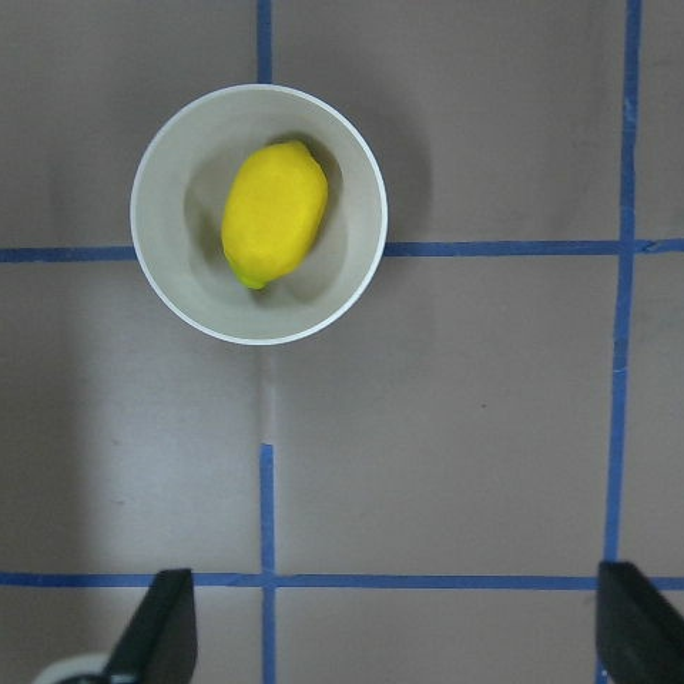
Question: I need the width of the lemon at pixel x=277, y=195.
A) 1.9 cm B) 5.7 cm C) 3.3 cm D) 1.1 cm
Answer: B) 5.7 cm

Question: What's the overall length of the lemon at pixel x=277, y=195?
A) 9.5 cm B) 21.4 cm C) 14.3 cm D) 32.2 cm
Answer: A) 9.5 cm

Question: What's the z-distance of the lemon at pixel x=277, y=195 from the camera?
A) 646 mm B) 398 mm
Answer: B) 398 mm

